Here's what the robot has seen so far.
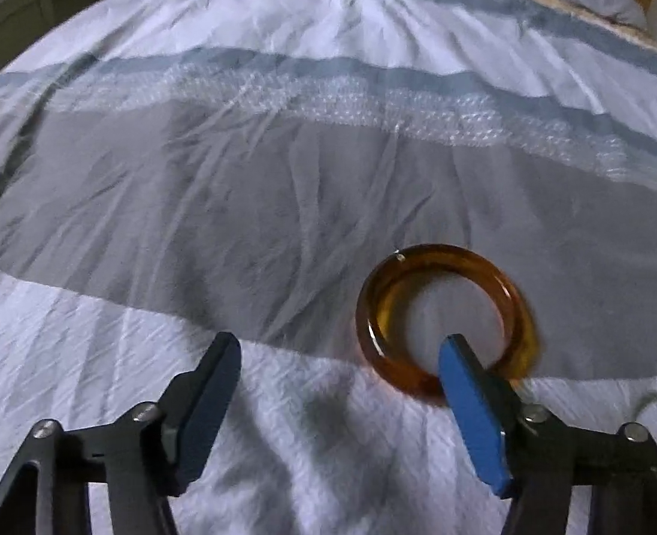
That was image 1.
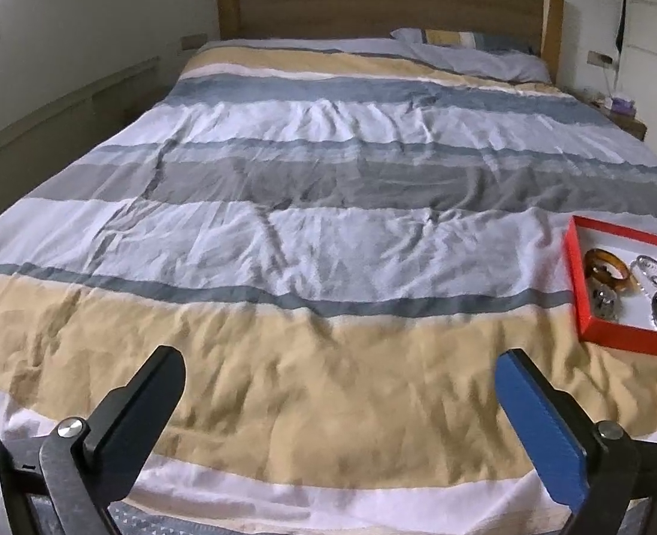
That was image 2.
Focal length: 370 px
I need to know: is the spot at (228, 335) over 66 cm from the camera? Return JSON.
{"estimate": false}
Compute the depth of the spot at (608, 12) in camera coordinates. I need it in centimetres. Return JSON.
{"estimate_cm": 126.7}
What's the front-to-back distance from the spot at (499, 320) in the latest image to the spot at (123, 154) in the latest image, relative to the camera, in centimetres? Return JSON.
{"estimate_cm": 37.5}
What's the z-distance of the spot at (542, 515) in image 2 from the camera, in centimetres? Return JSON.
{"estimate_cm": 18.0}
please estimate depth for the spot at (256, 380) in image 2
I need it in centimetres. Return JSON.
{"estimate_cm": 30.5}
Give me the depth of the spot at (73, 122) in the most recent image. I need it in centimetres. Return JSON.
{"estimate_cm": 124.9}
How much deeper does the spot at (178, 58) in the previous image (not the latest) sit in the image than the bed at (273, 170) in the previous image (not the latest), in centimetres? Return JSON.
{"estimate_cm": 9.1}
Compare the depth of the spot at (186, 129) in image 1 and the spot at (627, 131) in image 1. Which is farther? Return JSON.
{"estimate": "spot at (627, 131) in image 1"}
